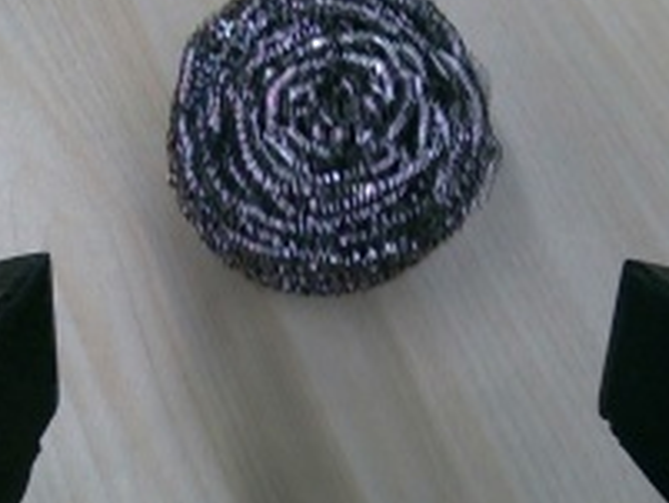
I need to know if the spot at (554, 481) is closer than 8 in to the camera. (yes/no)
yes

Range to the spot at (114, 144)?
The camera is 0.155 m from the spot at (114, 144).

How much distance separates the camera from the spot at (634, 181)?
It's about 0.163 m away.

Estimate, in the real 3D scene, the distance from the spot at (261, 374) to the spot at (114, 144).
My estimate is 0.059 m.

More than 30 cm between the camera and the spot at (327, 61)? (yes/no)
no

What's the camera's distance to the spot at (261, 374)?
The camera is 0.151 m from the spot at (261, 374).

